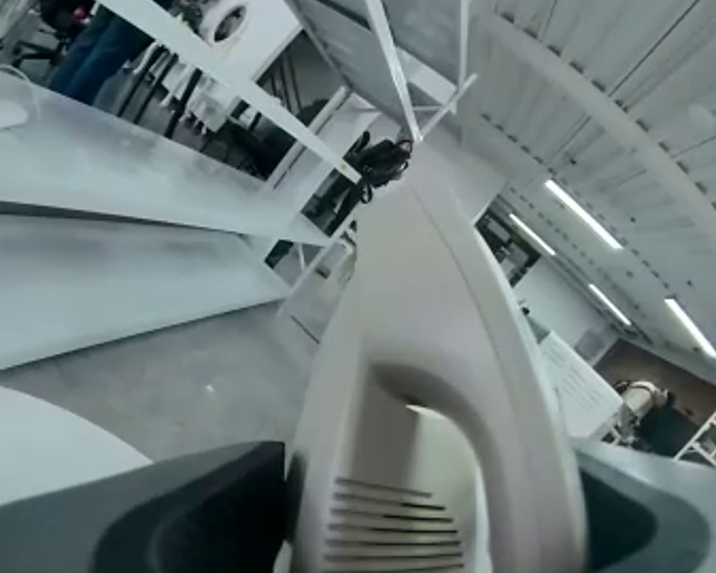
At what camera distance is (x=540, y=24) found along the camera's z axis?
1796mm

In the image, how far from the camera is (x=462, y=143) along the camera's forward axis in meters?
4.64

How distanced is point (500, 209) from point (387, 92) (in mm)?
3871

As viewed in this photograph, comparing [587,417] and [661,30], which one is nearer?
[587,417]

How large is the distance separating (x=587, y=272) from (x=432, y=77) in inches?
150.33

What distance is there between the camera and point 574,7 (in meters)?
1.42

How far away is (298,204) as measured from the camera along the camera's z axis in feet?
7.35

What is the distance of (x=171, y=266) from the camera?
139.7cm

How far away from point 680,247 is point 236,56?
5622 mm

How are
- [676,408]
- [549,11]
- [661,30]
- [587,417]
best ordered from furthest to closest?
[676,408], [549,11], [661,30], [587,417]

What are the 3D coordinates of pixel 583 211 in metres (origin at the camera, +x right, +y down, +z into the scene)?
(2.532, -0.871, 3.028)

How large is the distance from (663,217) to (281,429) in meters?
3.85

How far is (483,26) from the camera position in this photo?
2.10 m

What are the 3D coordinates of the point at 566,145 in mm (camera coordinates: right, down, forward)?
(2284, -1609, 2928)

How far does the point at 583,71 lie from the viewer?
6.089 feet

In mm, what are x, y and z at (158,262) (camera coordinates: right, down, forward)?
(-898, -106, 1354)

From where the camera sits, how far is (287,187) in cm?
211.4

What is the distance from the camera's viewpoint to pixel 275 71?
11.546 ft

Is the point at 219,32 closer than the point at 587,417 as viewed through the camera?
No

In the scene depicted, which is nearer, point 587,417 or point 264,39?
point 587,417

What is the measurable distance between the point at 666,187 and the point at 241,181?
3145 mm

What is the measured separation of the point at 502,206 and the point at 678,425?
4333 mm

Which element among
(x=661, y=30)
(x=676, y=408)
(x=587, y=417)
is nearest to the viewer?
(x=587, y=417)
